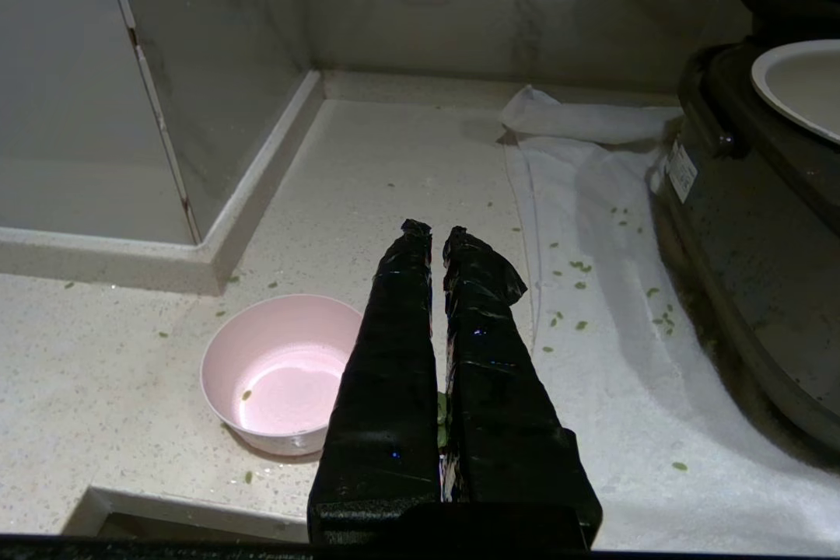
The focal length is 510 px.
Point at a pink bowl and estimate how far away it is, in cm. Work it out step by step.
Position in the image: (280, 347)
Edge pixels: (249, 444), (296, 295)
Size in pixels = √((296 − 249)² + (444 − 295)²) = 156 px
Real size ≈ 11.1 cm
Distance = focal length × real size / size in pixels = 510 × 11.1 / 156 = 36.3 cm
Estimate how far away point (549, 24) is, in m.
0.643
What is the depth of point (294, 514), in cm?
30.5
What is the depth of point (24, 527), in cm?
30.0
